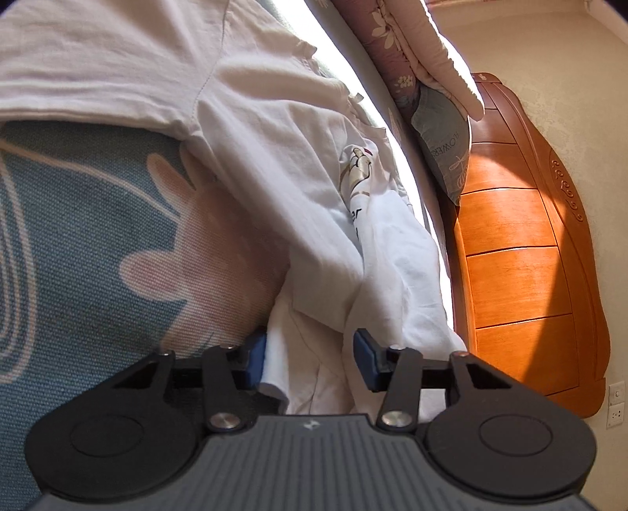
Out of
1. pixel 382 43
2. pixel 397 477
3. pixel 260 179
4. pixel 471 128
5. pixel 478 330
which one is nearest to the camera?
pixel 397 477

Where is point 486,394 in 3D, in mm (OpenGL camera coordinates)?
(48, -35, -64)

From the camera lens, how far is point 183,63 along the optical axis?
115 millimetres

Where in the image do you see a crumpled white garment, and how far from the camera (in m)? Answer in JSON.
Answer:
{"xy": [314, 219], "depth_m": 0.164}

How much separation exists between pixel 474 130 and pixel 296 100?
125.7cm

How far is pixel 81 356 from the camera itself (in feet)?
0.23

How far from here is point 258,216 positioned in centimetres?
14.6

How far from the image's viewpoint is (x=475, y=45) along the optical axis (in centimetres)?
140.2

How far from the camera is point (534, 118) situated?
1035 millimetres

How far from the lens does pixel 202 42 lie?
5.08 inches

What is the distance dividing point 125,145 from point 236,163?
0.181 ft

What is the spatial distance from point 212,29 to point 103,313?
182mm

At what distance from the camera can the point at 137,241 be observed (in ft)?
0.32

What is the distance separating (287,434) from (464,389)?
0.05m

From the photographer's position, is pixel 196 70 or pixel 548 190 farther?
pixel 548 190

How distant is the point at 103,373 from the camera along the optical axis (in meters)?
0.07

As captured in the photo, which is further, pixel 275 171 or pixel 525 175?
pixel 525 175

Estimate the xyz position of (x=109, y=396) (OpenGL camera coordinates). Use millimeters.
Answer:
(-54, -35, -59)

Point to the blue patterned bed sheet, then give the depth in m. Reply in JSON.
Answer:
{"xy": [79, 244], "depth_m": 0.075}
